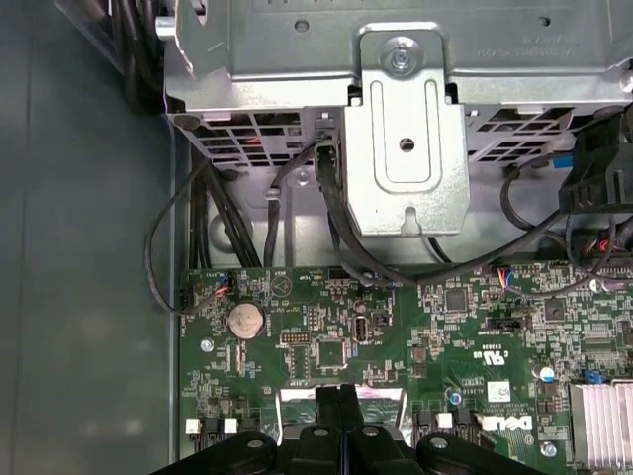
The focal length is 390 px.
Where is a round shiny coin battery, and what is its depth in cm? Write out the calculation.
Pixel: (244, 318)
Endpoints: (226, 320), (265, 320)
Size in the image = 265 - 226 = 39 px
Real size ~ 2.2 cm
Depth = focal length * real size / size in the image = 390 * 2.2 / 39 = 22.0 cm
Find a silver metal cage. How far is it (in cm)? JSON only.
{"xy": [406, 147], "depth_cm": 15.7}
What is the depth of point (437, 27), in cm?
16.0
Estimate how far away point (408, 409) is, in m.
0.22
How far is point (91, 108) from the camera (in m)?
0.15
